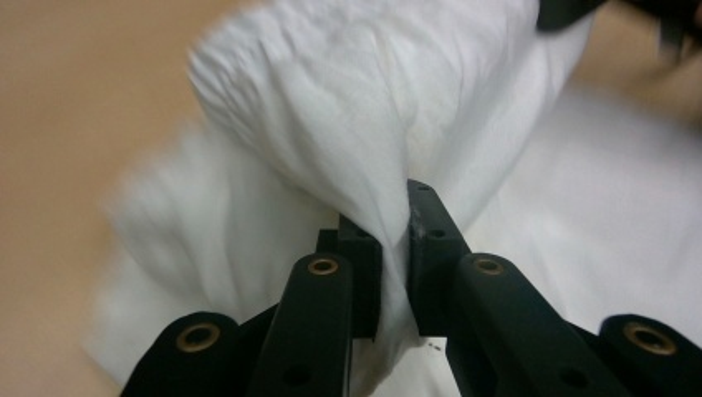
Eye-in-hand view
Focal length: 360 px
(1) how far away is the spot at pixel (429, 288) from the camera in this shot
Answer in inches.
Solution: 3.2 inches.
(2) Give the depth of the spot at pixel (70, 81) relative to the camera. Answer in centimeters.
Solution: 24.5 centimeters.
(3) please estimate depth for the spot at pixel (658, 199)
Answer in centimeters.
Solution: 24.8 centimeters.
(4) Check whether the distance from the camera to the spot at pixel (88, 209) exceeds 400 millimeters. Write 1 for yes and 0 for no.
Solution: 0
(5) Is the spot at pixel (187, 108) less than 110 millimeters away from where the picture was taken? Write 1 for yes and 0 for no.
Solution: 0
